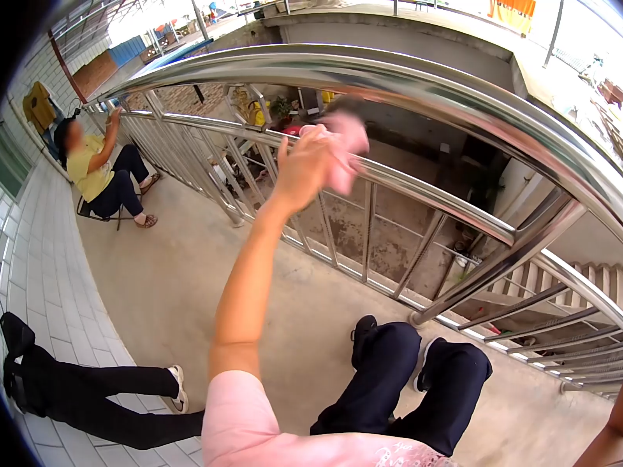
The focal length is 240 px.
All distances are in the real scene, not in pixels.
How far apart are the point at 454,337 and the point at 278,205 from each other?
948mm

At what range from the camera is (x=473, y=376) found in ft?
1.21

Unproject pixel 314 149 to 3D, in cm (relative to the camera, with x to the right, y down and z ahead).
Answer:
(0.2, -12.2, 33.2)

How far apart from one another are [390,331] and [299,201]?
0.35 m

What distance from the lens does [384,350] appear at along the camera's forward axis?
17.20 inches

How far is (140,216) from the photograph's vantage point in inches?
56.44

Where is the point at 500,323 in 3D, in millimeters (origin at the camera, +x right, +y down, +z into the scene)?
(2765, 1305, 2552)

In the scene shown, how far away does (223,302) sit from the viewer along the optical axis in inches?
11.89

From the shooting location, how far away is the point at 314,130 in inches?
14.41

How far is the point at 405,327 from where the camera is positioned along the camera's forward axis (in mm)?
474

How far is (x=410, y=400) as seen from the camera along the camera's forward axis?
70.9 centimetres

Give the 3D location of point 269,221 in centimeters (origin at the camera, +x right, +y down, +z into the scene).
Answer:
(-5.7, -1.6, 32.3)

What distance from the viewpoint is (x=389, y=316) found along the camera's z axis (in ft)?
3.02

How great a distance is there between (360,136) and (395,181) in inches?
3.74

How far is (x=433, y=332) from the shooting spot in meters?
0.86
